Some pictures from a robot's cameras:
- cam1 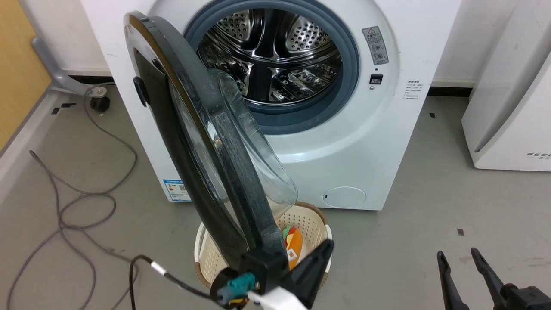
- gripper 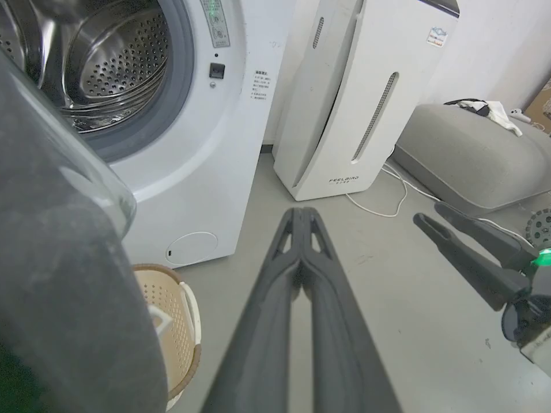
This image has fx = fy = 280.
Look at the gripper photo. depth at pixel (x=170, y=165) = 20.0 in
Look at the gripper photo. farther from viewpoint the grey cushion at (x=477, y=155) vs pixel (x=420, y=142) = pixel (x=420, y=142)
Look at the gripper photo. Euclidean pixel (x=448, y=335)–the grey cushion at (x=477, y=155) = 30.1 in
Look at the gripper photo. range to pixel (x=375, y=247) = 37.2 in
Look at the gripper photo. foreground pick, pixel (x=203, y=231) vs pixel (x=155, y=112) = pixel (x=155, y=112)
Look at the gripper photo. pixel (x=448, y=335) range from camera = 29.0 in
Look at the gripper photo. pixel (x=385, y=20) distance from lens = 25.5 in
